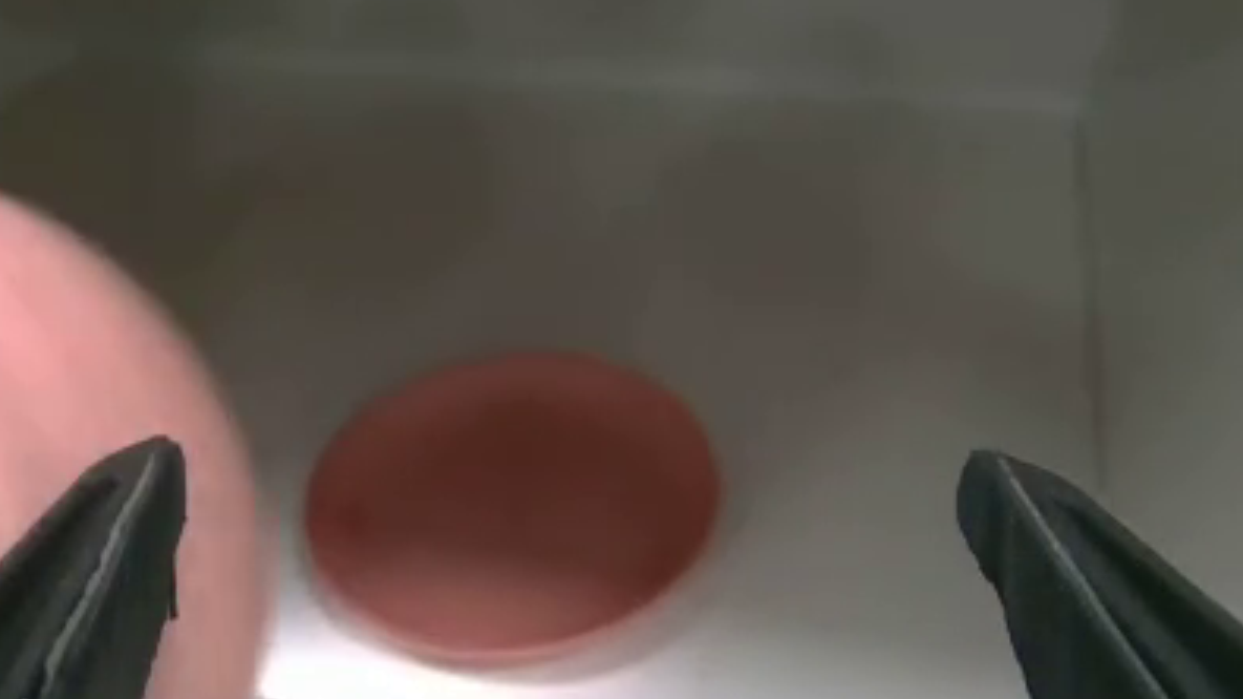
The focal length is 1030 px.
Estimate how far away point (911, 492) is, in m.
0.449
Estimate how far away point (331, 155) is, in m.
0.689
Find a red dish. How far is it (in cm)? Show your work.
Position in the image: (517, 486)
Opposite edges: (311, 543), (717, 476)
Size in the image = √((717 − 311)² + (543 − 476)²) = 411 px
True size ≈ 17.2 cm
Distance from the camera = focal length × true size ÷ size in the image = 1030 × 17.2 ÷ 411 = 43.1 cm
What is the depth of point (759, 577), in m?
0.422
